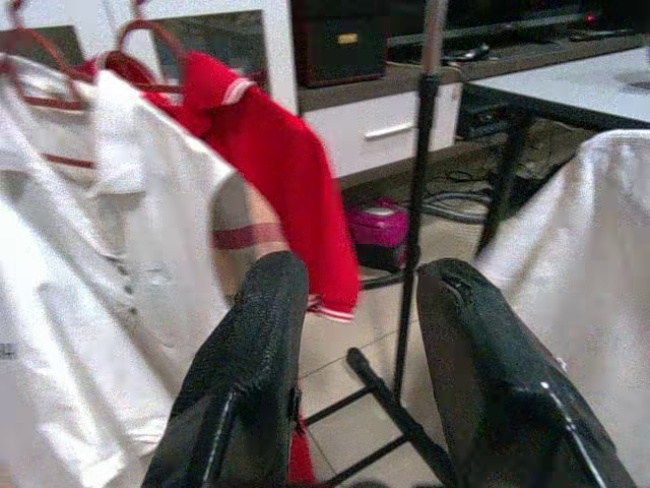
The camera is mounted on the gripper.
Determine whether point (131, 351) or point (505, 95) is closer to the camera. point (131, 351)
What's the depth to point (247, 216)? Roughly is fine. 325 mm
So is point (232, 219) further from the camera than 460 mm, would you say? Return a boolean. false
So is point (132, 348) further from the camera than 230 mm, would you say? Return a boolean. true
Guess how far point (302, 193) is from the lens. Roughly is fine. 350 mm
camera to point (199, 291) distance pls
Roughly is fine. 381 mm
